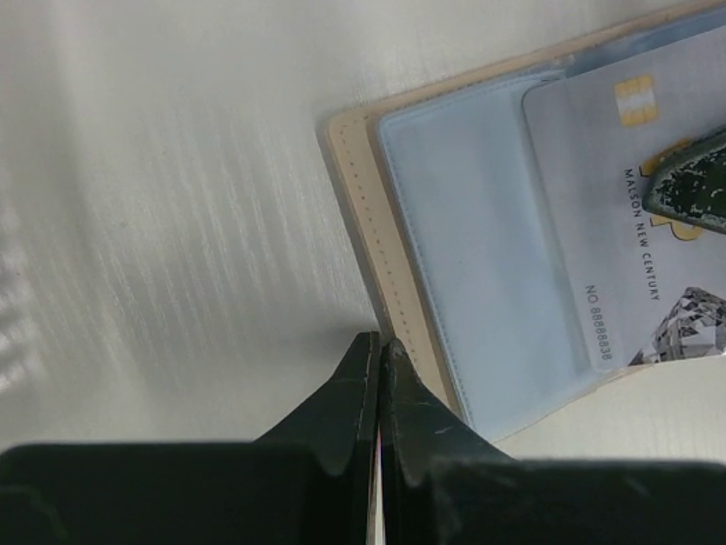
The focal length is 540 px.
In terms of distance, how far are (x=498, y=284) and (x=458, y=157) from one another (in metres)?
0.037

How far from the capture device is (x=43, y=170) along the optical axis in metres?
0.126

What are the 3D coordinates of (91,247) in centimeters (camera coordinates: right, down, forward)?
(-6.6, -0.6, 13.1)

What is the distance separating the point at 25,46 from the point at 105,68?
1.7cm

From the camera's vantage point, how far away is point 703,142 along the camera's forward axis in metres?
0.128

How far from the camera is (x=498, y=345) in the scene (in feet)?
0.507

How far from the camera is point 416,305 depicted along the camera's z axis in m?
0.149

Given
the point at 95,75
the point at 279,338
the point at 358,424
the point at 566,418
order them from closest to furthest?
the point at 358,424 < the point at 95,75 < the point at 279,338 < the point at 566,418

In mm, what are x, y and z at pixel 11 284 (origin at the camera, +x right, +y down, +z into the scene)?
(-83, 3, 128)

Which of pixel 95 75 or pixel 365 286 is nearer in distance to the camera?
pixel 95 75

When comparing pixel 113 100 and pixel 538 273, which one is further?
pixel 538 273

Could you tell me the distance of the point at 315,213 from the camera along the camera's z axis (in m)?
0.142

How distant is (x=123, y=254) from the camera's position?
5.24 inches

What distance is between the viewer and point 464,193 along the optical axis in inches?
5.71

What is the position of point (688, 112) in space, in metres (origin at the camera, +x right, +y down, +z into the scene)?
(0.084, -0.041, 0.136)

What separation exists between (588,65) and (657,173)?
0.037 metres

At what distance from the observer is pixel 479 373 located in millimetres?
155

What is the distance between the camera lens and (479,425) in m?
0.158

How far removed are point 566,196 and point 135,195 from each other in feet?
0.369

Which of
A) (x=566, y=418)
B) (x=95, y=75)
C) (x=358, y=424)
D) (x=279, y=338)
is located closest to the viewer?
(x=358, y=424)

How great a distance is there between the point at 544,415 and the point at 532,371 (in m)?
0.017
